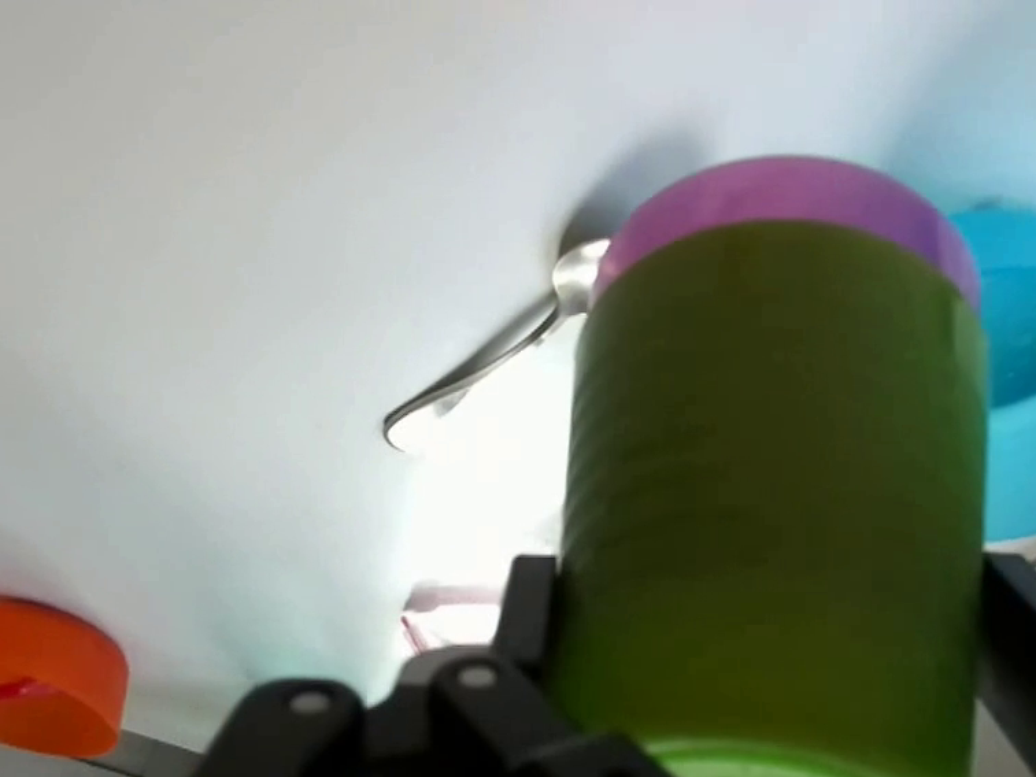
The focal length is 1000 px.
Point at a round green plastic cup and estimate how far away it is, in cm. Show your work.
Location: (774, 481)
Edges: (564, 511), (980, 533)
Apparent size = √((980 - 564)² + (533 - 511)²) = 417 px
True size ≈ 6.1 cm
Depth = focal length × true size / apparent size = 1000 × 6.1 / 417 = 14.6 cm
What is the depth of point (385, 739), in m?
0.116
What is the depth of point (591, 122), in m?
0.298
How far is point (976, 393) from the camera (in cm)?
15.6
